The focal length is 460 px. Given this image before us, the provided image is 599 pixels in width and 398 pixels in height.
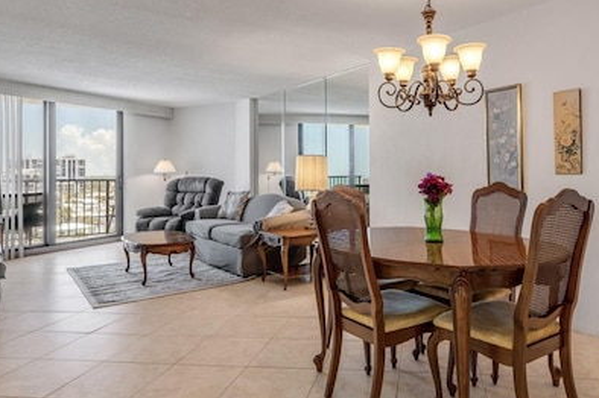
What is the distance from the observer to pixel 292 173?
279 inches

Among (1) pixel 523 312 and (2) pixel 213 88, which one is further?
(2) pixel 213 88

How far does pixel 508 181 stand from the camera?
139 inches

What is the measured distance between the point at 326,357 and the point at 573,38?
2.75 meters

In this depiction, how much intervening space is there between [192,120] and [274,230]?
449 centimetres

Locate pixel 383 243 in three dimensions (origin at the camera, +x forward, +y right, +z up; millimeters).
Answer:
(2540, 473, -243)

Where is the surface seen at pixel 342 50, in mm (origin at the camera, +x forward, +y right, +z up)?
(4650, 456, 1537)

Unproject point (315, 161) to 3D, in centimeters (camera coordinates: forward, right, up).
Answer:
(479, 18, 40)

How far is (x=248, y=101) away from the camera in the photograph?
758 cm

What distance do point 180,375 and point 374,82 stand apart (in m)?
3.45

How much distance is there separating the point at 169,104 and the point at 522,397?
7.57 metres

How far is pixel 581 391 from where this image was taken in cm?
233

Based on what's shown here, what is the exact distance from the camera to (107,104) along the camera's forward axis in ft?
24.7

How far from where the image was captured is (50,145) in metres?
7.11

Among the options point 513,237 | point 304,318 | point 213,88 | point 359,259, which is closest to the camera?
point 359,259

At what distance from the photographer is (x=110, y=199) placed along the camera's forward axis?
8.12m

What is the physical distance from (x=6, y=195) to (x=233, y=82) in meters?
3.32

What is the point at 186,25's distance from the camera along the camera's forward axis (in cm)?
391

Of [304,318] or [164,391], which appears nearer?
[164,391]

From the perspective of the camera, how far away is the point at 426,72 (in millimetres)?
2391

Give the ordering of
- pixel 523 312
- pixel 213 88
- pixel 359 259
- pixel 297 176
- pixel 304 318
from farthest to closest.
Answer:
pixel 213 88
pixel 297 176
pixel 304 318
pixel 359 259
pixel 523 312

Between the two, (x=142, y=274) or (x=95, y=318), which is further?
(x=142, y=274)

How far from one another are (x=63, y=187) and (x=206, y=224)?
110 inches
